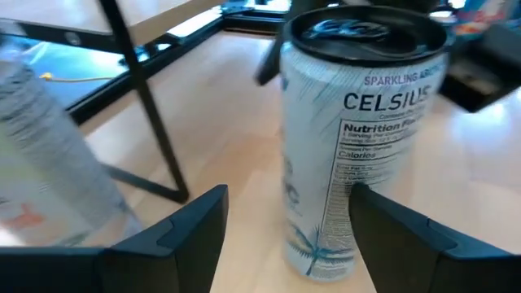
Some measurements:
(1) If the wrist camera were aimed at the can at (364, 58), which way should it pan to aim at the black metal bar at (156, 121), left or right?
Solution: left
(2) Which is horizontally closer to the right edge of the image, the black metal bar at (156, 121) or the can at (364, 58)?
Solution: the can
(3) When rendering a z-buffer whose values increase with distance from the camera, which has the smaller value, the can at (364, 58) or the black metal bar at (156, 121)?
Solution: the can
